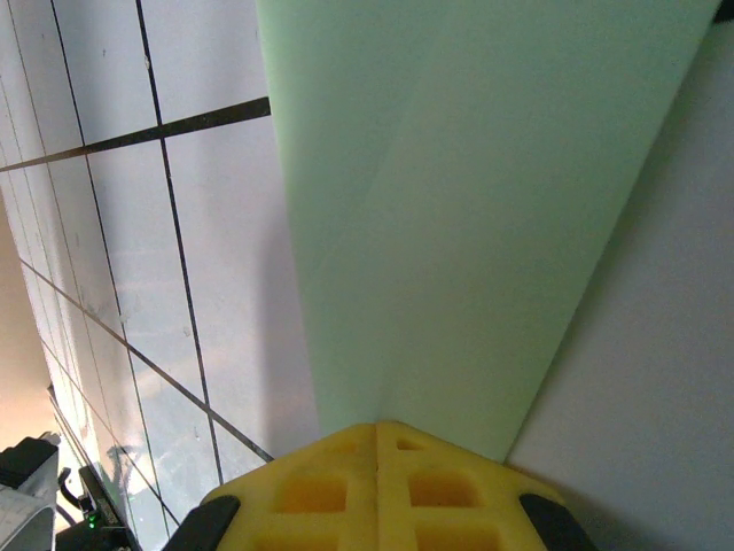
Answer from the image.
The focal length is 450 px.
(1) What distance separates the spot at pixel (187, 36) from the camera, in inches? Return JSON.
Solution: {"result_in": 4.6}
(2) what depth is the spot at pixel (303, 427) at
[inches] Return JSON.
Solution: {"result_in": 4.7}
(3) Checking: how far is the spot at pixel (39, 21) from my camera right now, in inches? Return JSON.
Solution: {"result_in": 8.7}
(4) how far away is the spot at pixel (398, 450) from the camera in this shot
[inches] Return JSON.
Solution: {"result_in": 3.0}
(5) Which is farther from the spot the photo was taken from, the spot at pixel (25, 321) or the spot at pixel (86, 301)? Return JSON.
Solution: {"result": "spot at pixel (25, 321)"}
